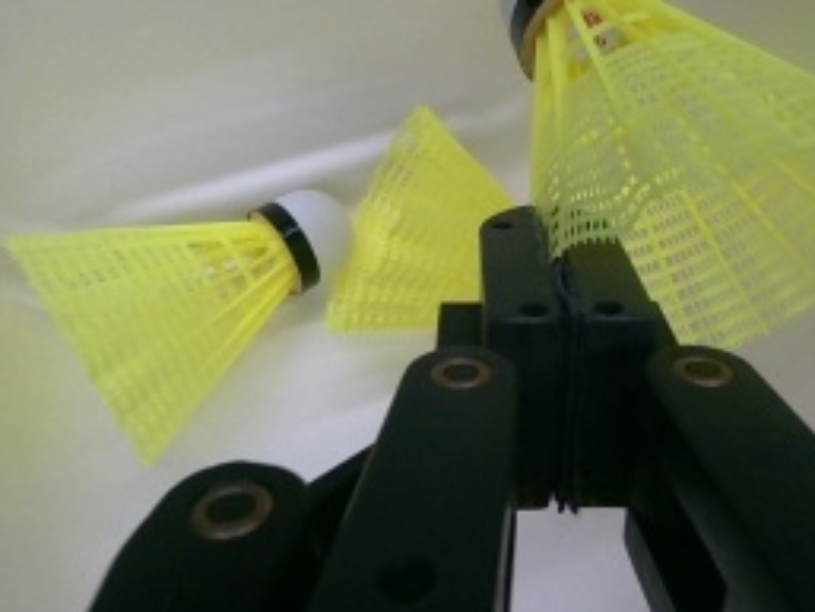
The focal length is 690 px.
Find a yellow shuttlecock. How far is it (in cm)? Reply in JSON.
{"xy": [163, 296], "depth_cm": 16.7}
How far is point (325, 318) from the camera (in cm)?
20.8
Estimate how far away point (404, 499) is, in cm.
6.1
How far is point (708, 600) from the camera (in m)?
0.070
